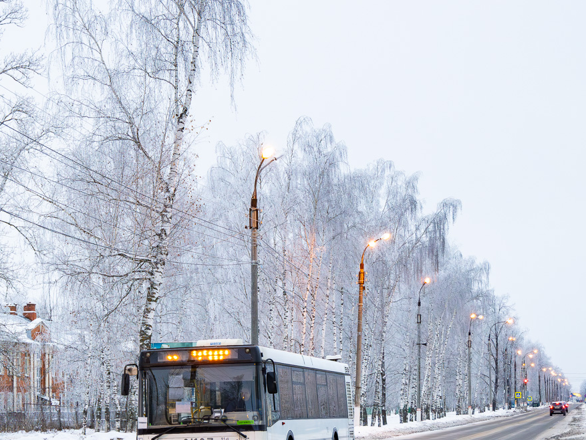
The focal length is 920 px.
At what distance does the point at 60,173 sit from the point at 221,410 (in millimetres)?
23642

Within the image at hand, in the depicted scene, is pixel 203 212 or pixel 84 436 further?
pixel 203 212

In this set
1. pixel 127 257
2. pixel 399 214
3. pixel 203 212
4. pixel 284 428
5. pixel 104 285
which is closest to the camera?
pixel 284 428

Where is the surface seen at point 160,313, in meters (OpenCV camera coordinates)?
(-6.27, 4.40, 43.06)

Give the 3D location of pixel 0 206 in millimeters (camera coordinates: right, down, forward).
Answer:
(-10234, -492, 31579)

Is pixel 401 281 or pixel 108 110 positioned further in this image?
pixel 401 281

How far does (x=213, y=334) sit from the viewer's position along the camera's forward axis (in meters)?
59.2

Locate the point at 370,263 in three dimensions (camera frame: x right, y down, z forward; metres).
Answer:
(4.76, 2.72, 57.44)

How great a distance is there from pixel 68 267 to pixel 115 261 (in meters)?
3.63

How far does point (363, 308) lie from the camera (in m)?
60.8

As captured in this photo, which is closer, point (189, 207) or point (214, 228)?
point (189, 207)

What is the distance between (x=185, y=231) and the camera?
3963 cm

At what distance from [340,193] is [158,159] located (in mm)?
17871

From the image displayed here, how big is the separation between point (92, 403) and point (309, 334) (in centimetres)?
1170

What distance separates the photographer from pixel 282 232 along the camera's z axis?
50885 mm

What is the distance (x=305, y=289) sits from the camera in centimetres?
5034

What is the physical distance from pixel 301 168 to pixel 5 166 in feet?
70.9

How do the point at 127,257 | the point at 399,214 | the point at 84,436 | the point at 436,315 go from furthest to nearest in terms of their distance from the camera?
the point at 436,315 → the point at 399,214 → the point at 84,436 → the point at 127,257

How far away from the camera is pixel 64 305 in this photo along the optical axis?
4680 cm

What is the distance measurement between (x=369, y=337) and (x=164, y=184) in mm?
41838

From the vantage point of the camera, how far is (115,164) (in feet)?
121

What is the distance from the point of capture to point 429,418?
75.4 meters

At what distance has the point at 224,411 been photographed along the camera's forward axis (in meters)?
17.6
